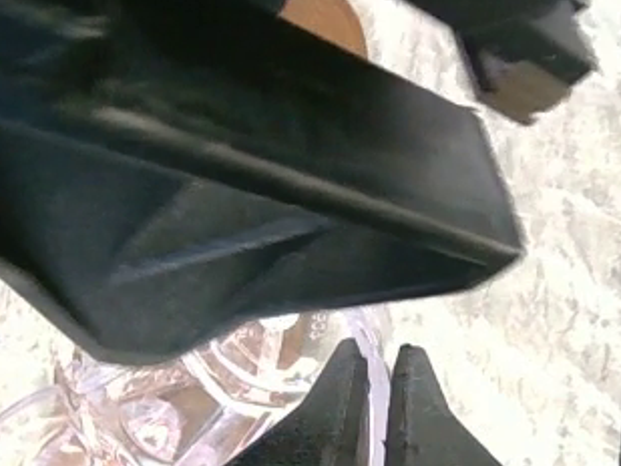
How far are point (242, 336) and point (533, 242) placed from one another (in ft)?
0.482

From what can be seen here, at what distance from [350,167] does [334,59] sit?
0.014 m

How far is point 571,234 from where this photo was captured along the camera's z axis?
37.6cm

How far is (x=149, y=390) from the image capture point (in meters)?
0.360

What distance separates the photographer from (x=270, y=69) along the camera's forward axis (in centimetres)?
7.1

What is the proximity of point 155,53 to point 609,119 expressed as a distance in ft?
1.217

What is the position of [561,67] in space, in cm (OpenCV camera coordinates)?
(2.4, -1.6, 7.5)

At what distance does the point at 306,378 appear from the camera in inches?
14.15

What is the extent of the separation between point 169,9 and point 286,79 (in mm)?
11

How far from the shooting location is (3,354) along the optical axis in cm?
38.5

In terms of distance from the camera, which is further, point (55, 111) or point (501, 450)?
point (501, 450)

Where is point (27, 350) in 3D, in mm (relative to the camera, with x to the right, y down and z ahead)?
(-130, 55, 384)

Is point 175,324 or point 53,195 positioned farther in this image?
point 175,324

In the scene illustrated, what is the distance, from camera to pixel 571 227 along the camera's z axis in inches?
14.86

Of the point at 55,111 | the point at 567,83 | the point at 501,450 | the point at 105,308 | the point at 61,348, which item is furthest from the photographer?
the point at 61,348

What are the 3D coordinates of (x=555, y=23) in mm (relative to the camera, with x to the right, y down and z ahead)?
(23, -20, 72)

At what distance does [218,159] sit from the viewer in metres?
0.063

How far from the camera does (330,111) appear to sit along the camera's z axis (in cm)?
7.4

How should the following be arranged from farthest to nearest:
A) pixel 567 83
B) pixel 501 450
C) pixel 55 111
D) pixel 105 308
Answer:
1. pixel 501 450
2. pixel 105 308
3. pixel 567 83
4. pixel 55 111

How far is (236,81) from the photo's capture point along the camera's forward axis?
6.7 cm

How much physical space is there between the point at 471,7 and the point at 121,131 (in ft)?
0.099

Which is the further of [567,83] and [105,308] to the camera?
[105,308]

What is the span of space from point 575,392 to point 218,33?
33.0 cm
